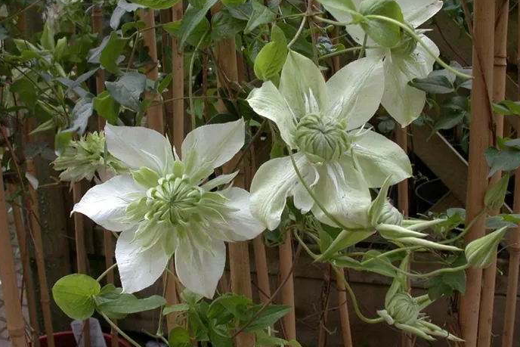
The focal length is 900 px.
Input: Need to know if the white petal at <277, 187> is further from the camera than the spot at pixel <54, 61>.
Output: No.
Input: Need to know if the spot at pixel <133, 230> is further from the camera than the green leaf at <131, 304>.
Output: No.
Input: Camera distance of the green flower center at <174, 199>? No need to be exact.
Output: 47 cm.
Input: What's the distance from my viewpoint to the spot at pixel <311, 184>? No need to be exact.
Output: 44 cm.
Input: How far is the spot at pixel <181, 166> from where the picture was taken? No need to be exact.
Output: 48 cm.
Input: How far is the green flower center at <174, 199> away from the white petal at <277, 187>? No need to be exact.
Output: 6 cm.
